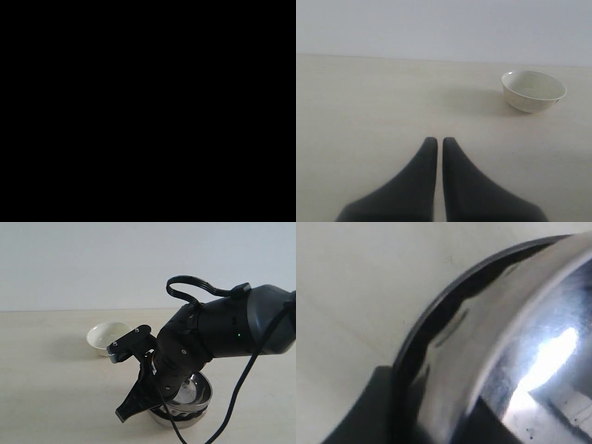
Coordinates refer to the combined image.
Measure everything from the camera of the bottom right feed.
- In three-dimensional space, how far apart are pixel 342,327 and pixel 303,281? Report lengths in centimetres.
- about 2.9 centimetres
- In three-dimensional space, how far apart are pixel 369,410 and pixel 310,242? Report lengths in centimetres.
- about 12.4 centimetres
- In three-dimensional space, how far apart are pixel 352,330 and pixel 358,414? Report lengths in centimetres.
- about 10.7 centimetres
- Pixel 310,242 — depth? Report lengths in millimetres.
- about 187 millimetres
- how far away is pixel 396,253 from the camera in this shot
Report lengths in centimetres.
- about 19.3 centimetres
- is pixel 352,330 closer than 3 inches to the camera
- no
